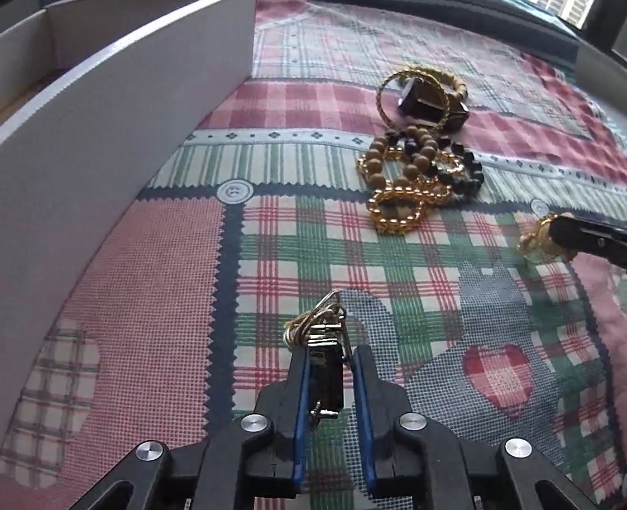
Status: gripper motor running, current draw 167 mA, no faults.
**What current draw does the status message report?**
The reported current draw is 167 mA.

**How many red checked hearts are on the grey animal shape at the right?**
One

**the depth at pixel (482, 390)?**
153 millimetres

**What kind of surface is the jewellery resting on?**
A patchwork-patterned cloth

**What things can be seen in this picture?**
There is a pile of bracelets and bangles, a white box, a patterned cloth, and dark gripper jaws holding some jewellery.

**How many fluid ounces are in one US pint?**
16 fluid ounces

